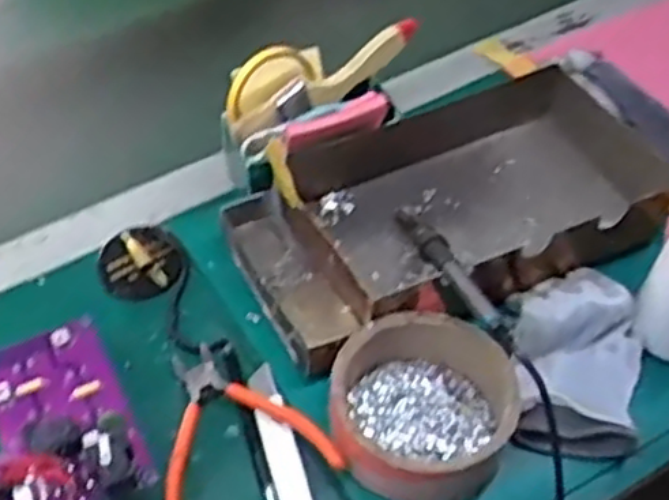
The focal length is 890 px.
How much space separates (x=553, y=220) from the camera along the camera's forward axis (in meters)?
0.78

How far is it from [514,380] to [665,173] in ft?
0.86

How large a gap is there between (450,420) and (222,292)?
21.1cm

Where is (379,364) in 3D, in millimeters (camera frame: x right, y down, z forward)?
(33, 85, 659)

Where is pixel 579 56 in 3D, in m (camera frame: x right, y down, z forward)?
(0.211, -0.166, 0.787)

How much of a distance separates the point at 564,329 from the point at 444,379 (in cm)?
9.3

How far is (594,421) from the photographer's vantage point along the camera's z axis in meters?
0.60

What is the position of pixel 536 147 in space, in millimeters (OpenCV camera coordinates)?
(176, -89, 795)

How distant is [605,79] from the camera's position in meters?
0.78

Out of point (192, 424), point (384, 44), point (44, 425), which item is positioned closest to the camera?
point (44, 425)

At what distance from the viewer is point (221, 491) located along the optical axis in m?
0.60

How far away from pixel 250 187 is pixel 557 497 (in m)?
0.34

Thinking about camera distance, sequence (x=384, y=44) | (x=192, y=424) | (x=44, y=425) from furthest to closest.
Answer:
(x=384, y=44) > (x=192, y=424) > (x=44, y=425)

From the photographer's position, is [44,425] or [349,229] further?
[349,229]

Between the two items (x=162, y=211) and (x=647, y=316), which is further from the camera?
(x=162, y=211)

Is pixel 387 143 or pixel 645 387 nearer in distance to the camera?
pixel 645 387

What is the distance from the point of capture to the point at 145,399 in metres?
0.65

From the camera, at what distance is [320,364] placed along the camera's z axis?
2.092 ft

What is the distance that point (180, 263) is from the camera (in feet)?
2.33

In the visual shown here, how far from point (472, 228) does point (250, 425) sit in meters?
0.26

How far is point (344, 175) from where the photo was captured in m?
0.77

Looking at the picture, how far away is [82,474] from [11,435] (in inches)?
2.34

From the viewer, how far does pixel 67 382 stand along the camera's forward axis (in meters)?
0.59
